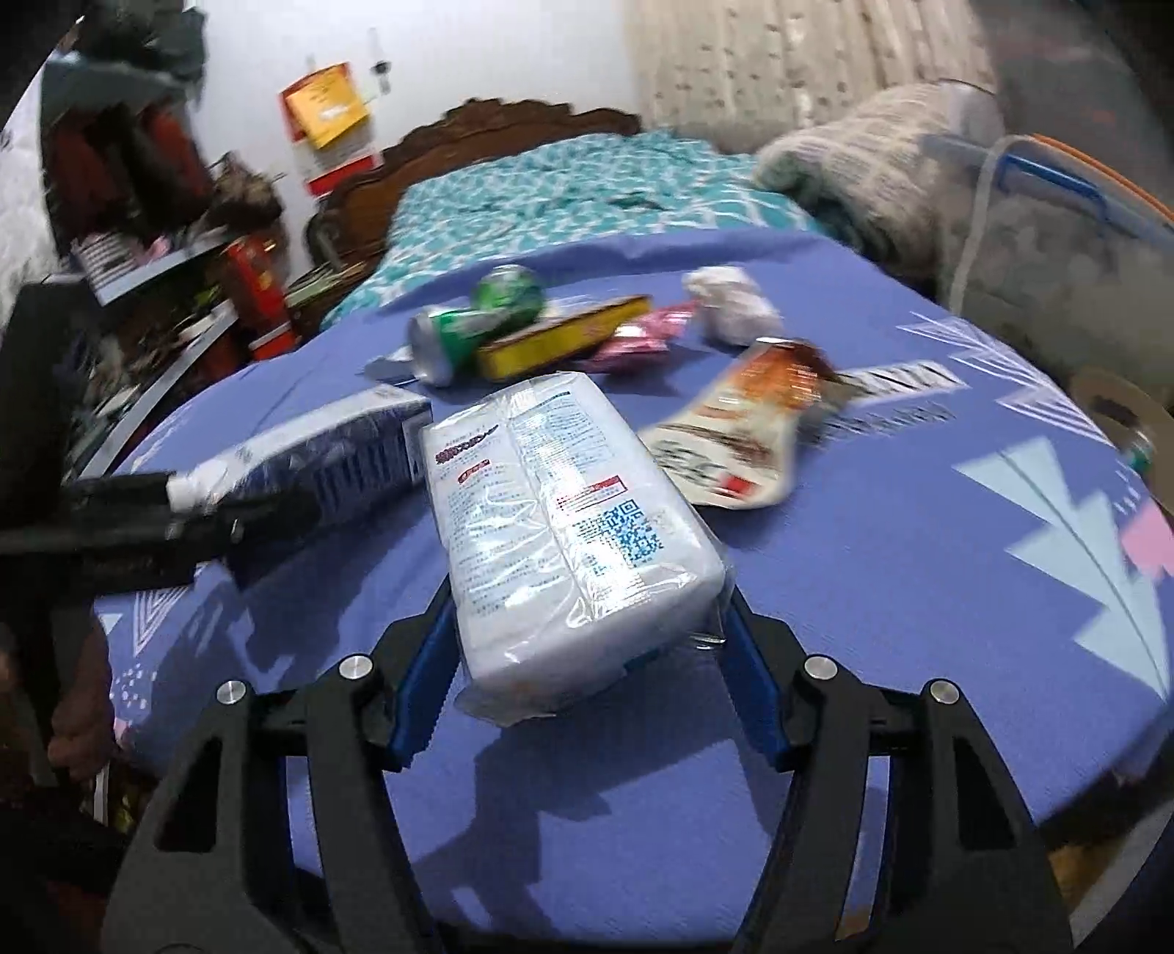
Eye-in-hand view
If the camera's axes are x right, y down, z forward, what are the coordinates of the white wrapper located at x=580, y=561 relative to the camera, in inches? (-0.1, 0.8, 3.9)
